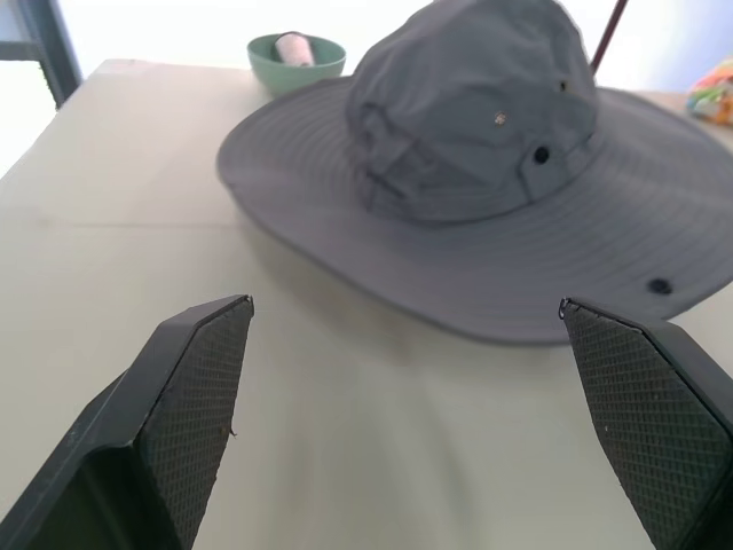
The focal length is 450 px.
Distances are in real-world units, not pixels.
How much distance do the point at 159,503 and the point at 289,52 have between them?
0.629 meters

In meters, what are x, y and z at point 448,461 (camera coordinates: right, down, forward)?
(0.038, 0.086, 0.210)

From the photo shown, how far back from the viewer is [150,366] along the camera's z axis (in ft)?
0.218

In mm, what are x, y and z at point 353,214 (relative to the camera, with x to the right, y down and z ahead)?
(-7, -34, 244)

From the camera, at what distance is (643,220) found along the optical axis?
0.733ft

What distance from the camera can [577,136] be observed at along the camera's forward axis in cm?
25.0

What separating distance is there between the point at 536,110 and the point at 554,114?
0.041 ft

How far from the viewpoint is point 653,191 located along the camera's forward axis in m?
0.241

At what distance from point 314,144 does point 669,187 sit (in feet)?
0.688

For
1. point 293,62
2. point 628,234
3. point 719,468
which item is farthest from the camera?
point 293,62

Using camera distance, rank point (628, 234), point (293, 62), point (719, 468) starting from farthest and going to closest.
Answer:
point (293, 62), point (628, 234), point (719, 468)

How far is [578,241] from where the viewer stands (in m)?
0.219

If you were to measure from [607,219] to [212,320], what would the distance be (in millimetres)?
213

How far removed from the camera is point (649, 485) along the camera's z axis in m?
0.073

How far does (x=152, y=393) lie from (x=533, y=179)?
227mm

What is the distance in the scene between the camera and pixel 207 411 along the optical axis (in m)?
0.076

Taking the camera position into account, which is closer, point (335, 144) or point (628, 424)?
point (628, 424)

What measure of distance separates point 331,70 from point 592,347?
0.562 meters

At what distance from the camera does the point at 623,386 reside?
8.0 cm

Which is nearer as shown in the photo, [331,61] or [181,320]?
[181,320]

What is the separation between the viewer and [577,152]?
0.828 feet

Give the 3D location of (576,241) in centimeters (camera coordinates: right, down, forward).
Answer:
(10.3, -1.8, 21.9)

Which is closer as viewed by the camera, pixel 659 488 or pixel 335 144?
pixel 659 488
